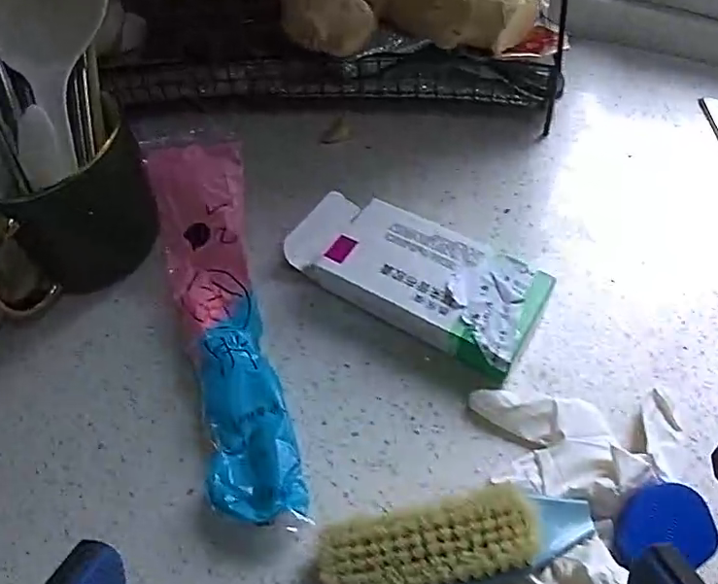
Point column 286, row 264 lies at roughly 34.2cm from the camera.
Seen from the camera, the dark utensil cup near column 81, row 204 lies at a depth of 28.2cm.
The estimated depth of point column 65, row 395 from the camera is 29.9cm.
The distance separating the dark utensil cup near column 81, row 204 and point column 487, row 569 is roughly 26.1cm.
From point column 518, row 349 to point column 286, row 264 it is 14.1cm.
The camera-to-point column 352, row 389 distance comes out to 29.4cm.
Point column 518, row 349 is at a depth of 28.2cm.
